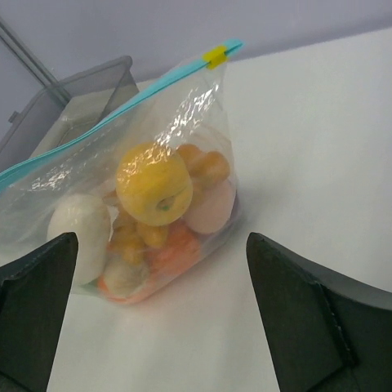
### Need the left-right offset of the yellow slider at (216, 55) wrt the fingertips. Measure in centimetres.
3.4 centimetres right.

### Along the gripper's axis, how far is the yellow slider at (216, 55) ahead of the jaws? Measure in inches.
About 4.5 inches.

